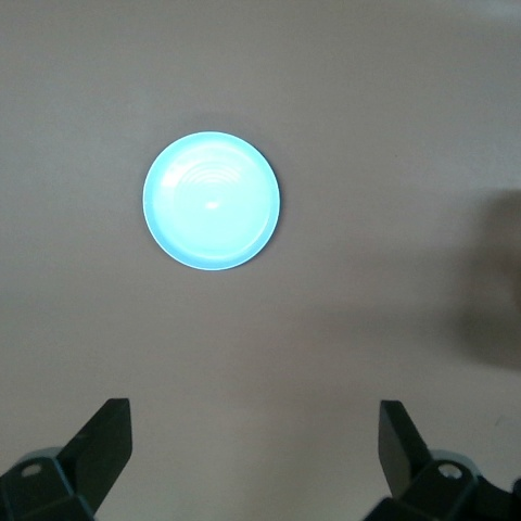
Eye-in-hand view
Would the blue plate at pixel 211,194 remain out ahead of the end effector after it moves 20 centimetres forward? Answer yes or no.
yes
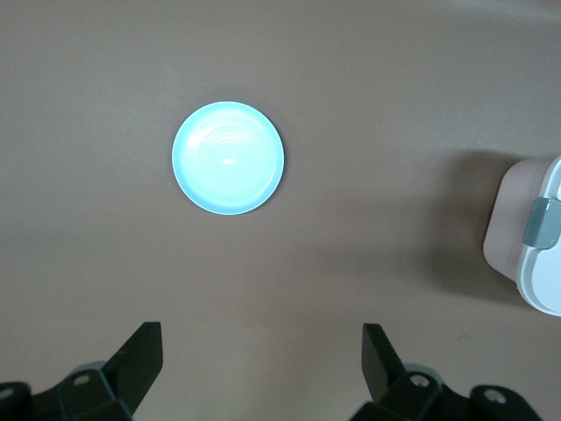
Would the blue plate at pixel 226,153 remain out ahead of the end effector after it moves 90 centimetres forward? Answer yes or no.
no
